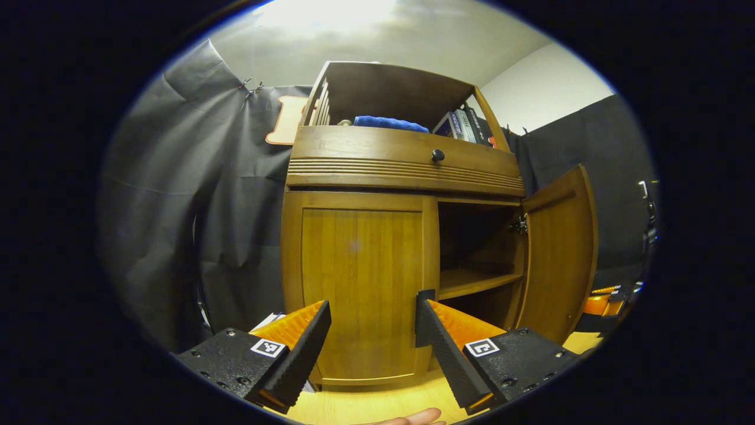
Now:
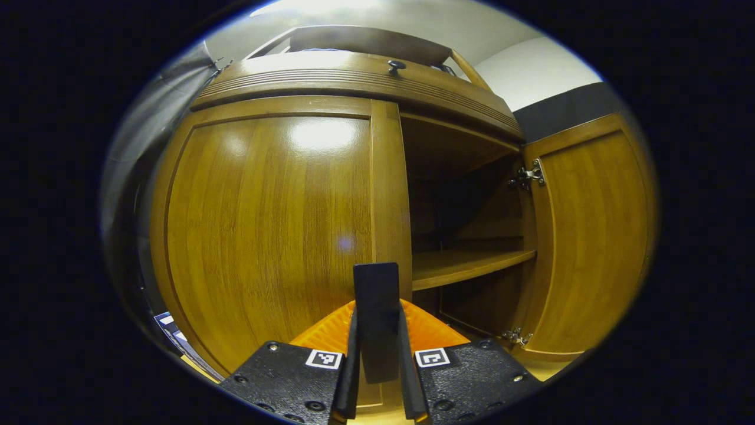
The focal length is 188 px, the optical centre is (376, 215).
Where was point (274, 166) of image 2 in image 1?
[375, 245]
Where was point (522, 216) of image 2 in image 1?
[515, 251]
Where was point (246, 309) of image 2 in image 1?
[359, 315]
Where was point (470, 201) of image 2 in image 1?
[482, 234]
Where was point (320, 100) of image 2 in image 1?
[393, 198]
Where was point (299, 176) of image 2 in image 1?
[389, 251]
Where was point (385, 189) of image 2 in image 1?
[430, 254]
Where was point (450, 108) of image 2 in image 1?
[470, 190]
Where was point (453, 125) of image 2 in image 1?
[470, 200]
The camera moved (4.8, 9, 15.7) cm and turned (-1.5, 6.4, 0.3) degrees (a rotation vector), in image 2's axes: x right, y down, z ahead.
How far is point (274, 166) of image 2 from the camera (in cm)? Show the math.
Same point in image 1: (375, 245)
Lens distortion: too large to triangulate
Depth by eye ≈ 13.2 cm
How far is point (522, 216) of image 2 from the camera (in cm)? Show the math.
Same point in image 1: (515, 251)
Lens distortion: too large to triangulate
Depth by eye ≈ 27.0 cm
